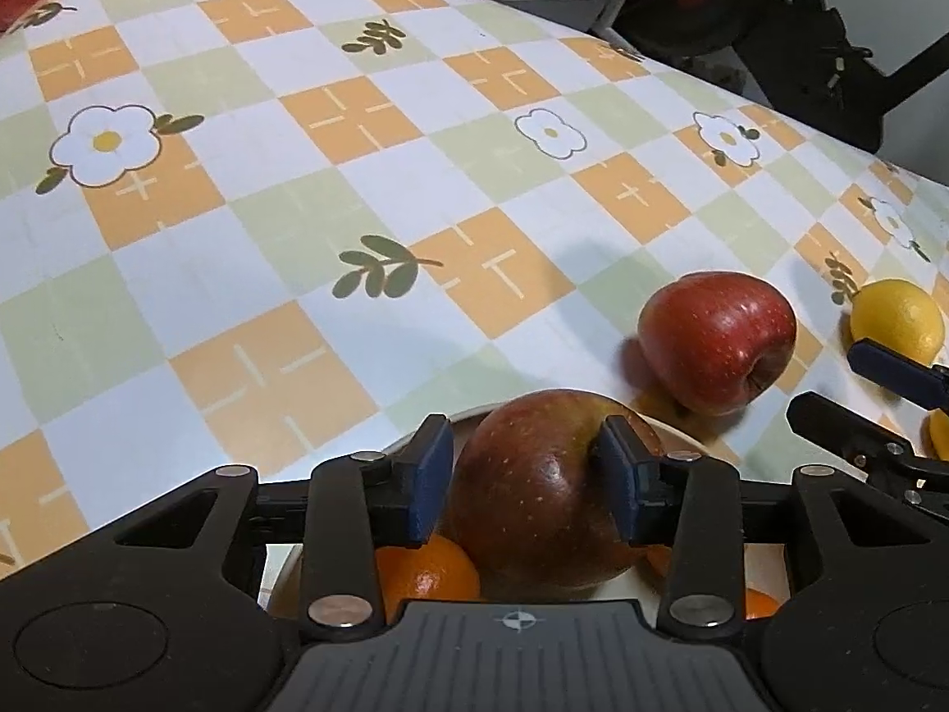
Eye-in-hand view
How do the checked flowered tablecloth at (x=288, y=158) and the red apple at (x=718, y=343) compare, which is closer to the camera? Answer: the red apple
Can you estimate how wide the red apple at (x=718, y=343) actually is? Answer: about 0.062 metres
I'd like the distance from the camera to the brownish-red apple at (x=542, y=495). Answer: about 0.144 metres
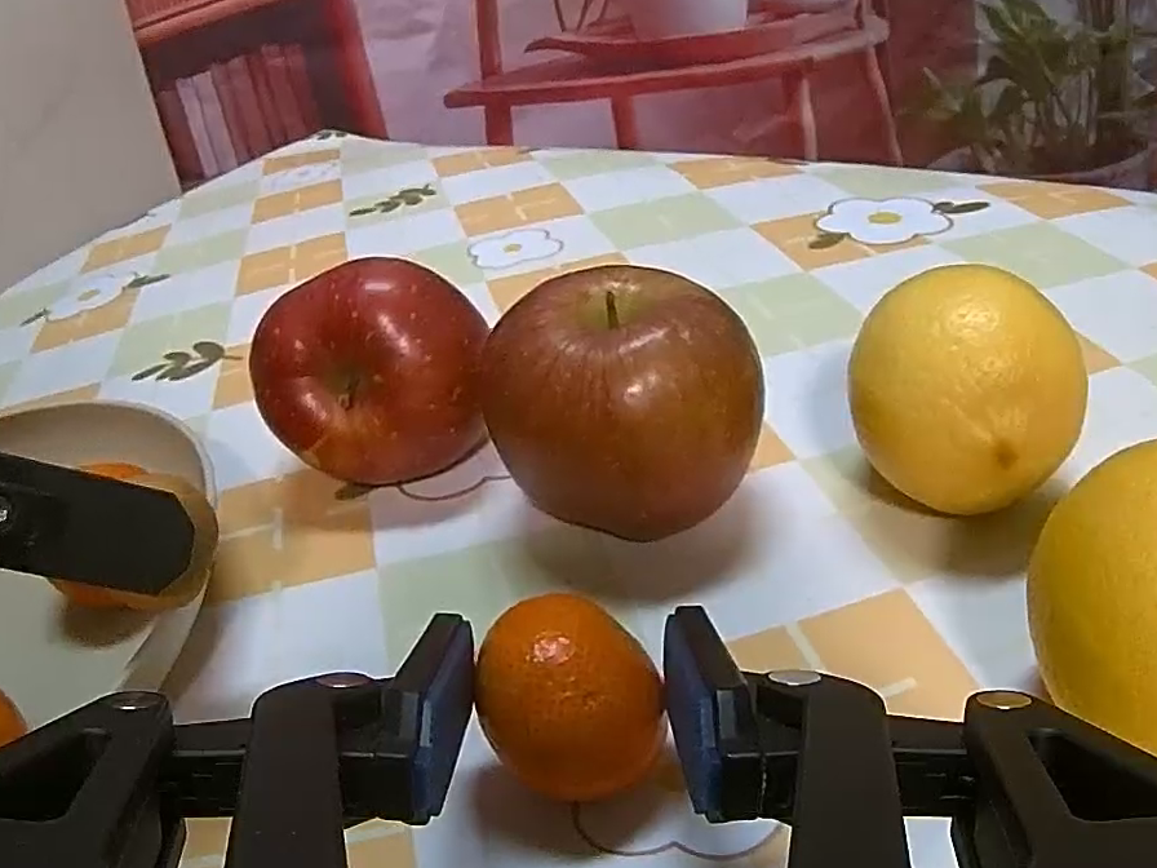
Can you estimate how wide the mandarin actually is? Answer: about 0.028 metres
I'd like the distance from the camera to the mandarin. Answer: about 0.139 metres
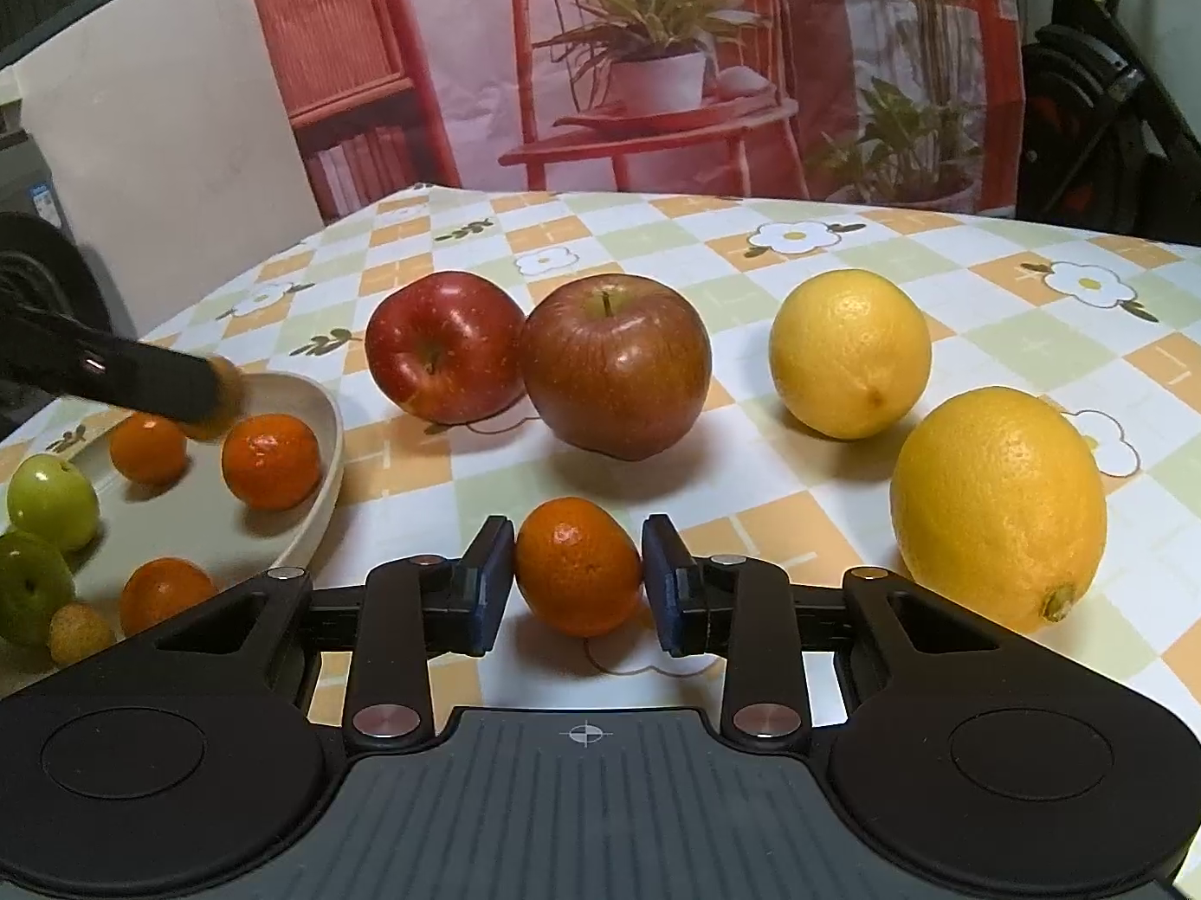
I'd like the distance from the camera to the mandarin. Answer: about 0.140 metres
